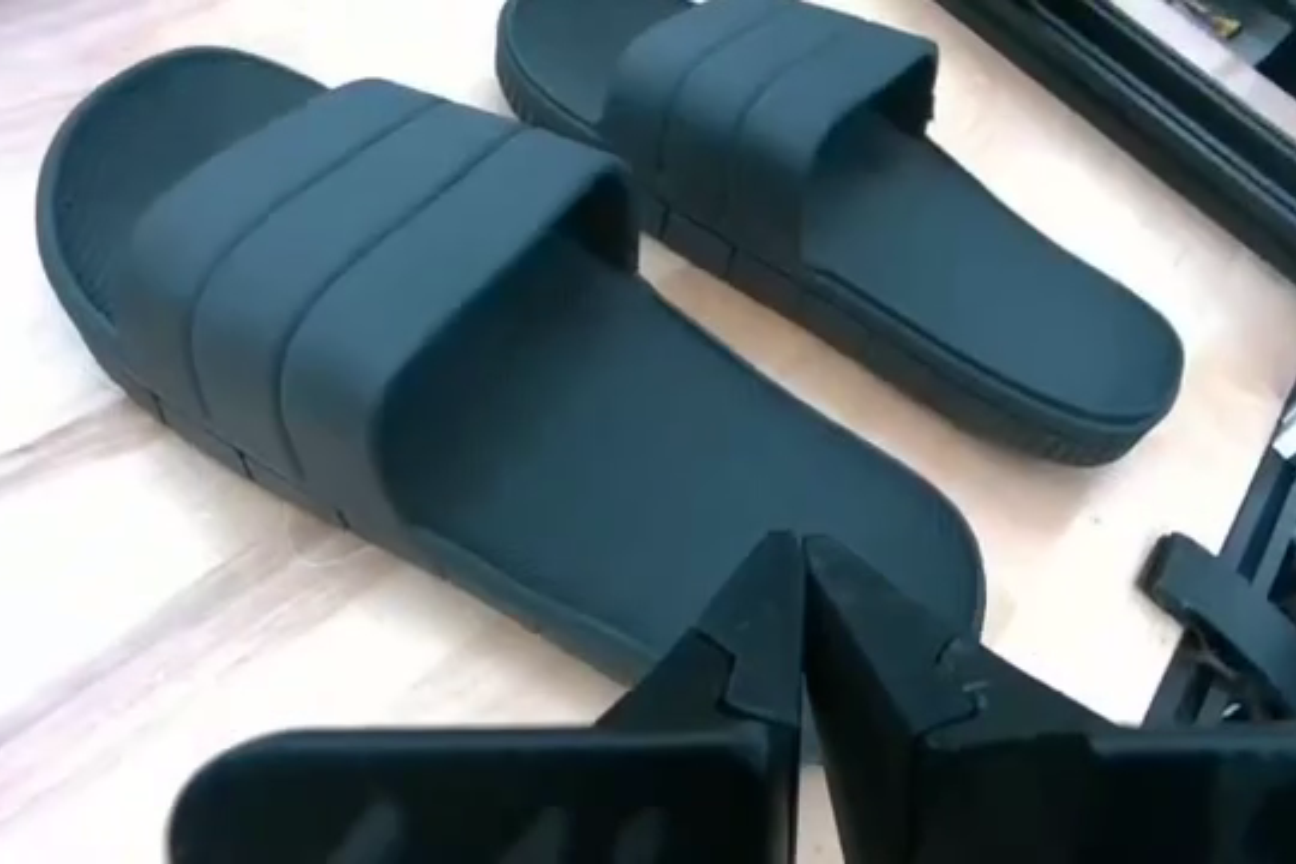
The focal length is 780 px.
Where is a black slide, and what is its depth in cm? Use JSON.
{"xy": [337, 255], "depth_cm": 14.1}
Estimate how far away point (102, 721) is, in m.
0.143
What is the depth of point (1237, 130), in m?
0.361
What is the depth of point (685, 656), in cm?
7.0
